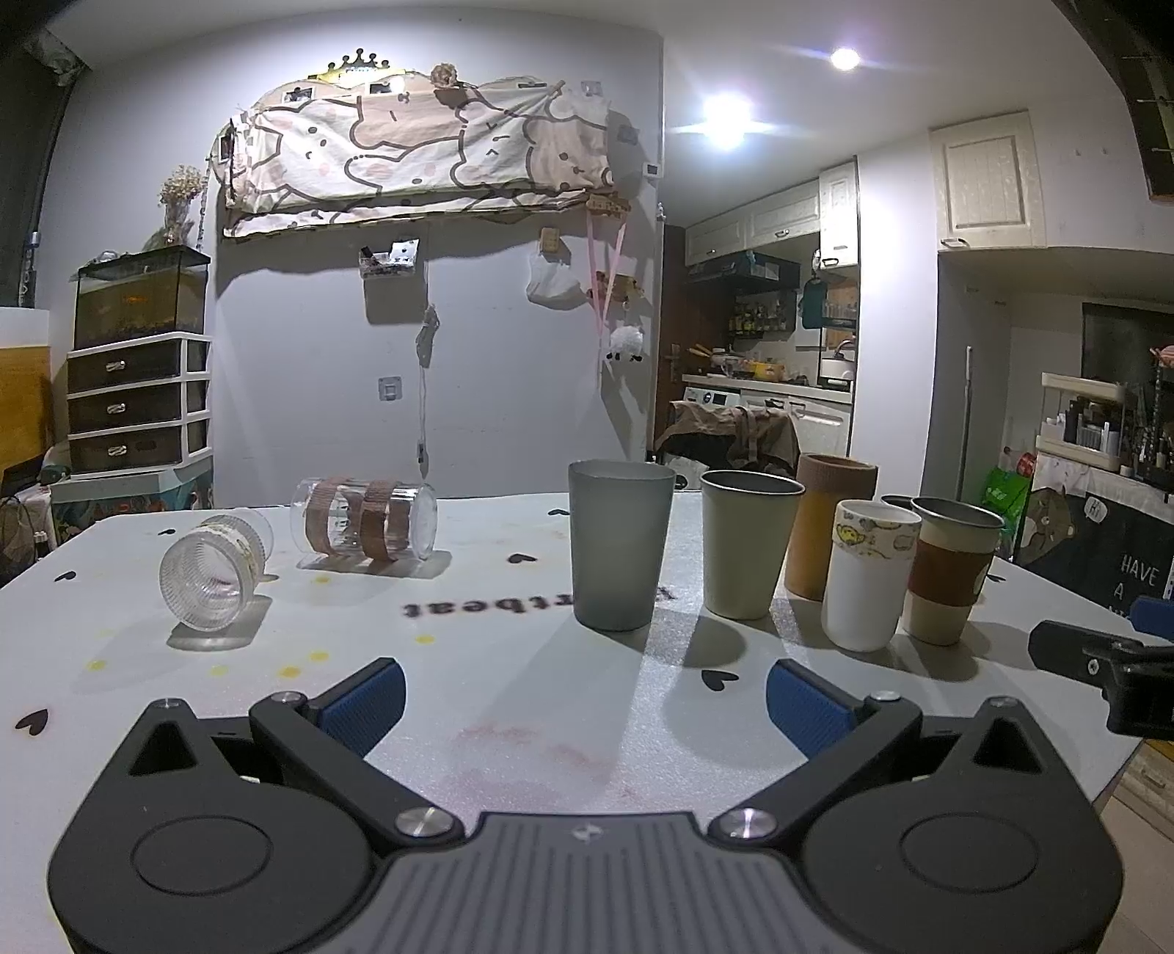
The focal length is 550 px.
**Suppose the image were accidentally flipped top-to-bottom. On which side of centre would the brown-sleeved cup at column 949, row 569 then be, left or right?**
right

**Which way in the image should the beige cup at column 747, row 542 be dragged so it ends up nearer the brown-sleeved cup at column 949, row 569, left or right?**
right

